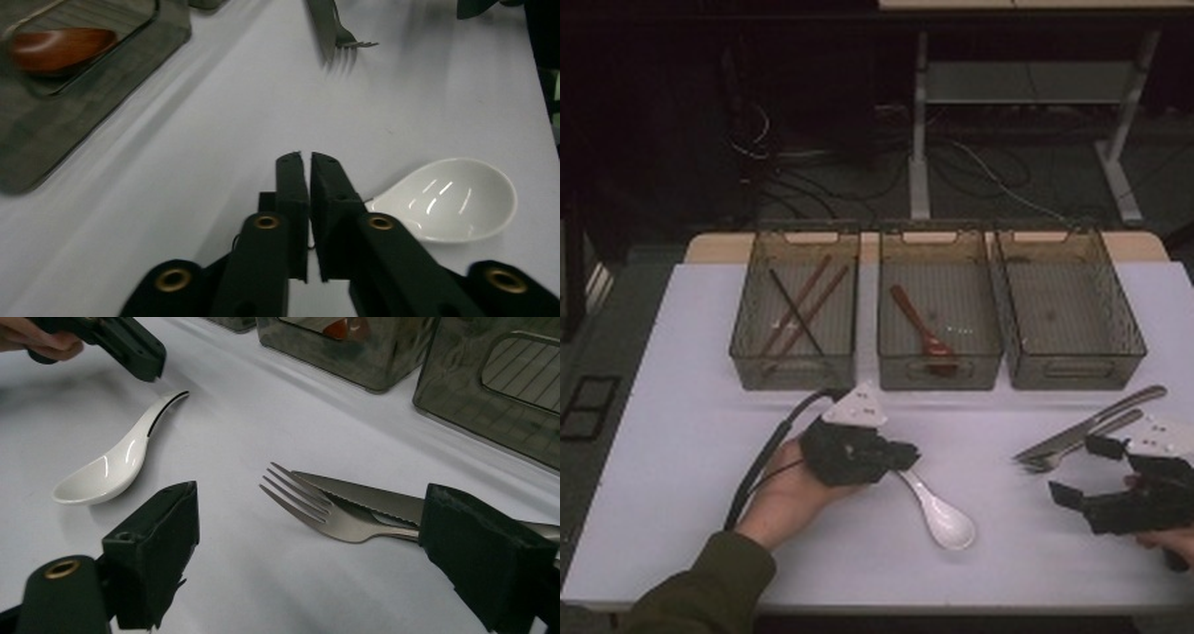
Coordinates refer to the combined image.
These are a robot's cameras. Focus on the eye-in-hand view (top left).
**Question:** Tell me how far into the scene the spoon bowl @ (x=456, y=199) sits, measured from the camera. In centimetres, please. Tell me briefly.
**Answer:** Relative to the camera, the spoon bowl @ (x=456, y=199) sits at a depth of 14.4 centimetres.

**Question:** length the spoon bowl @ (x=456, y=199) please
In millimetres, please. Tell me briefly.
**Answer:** Measured along its longest side, the spoon bowl @ (x=456, y=199) is about 68 millimetres.

